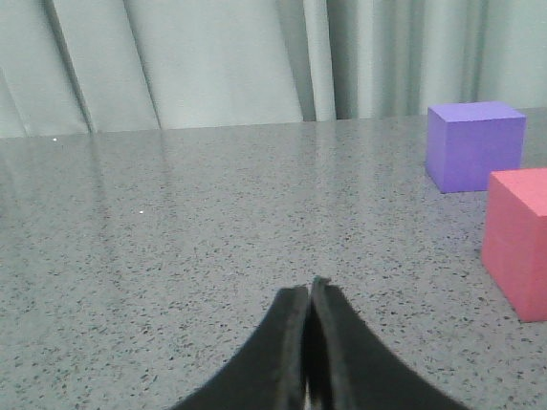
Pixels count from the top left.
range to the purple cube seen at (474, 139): 14.3 inches
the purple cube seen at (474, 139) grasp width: 3.1 inches
